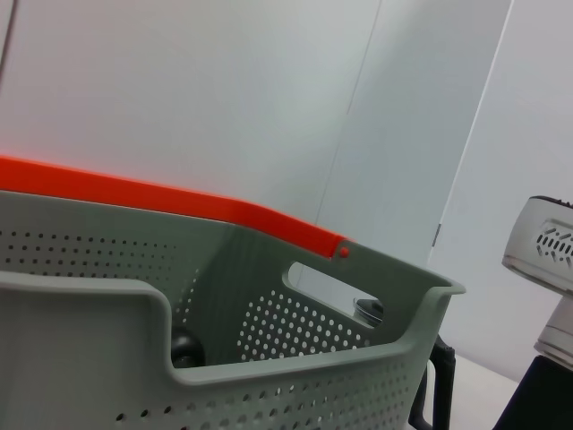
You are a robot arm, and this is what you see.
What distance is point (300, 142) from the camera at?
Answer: About 24.3 in.
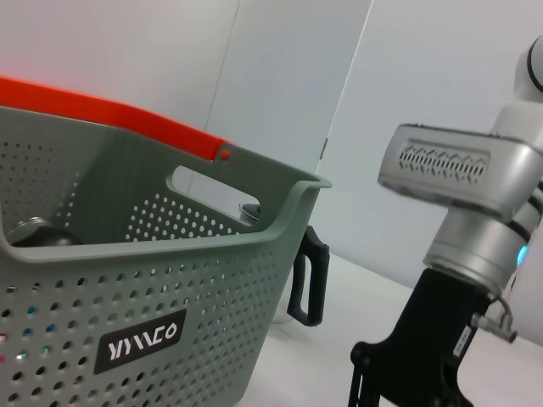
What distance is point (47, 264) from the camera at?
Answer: About 8.0 in.
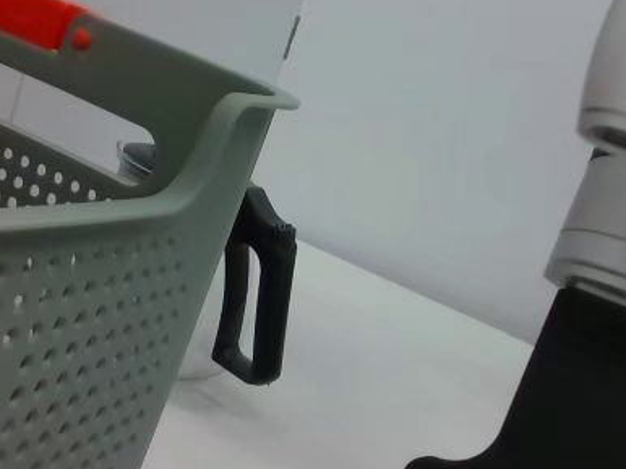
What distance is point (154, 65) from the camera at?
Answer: About 16.2 in.
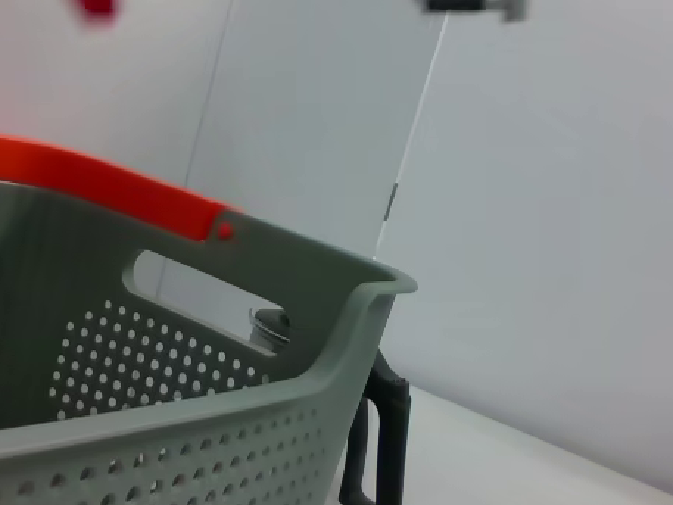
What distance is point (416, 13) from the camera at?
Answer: About 35.6 in.
